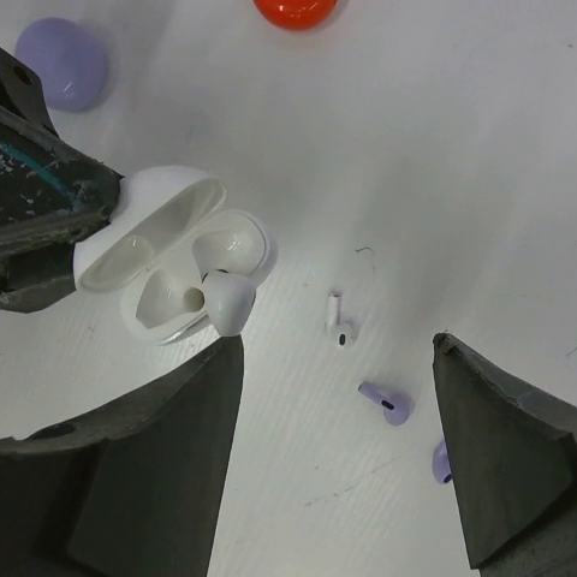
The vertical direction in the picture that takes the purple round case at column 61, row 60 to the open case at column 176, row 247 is down.
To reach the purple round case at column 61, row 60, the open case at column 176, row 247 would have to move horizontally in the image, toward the left.
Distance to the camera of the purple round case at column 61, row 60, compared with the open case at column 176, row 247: farther.
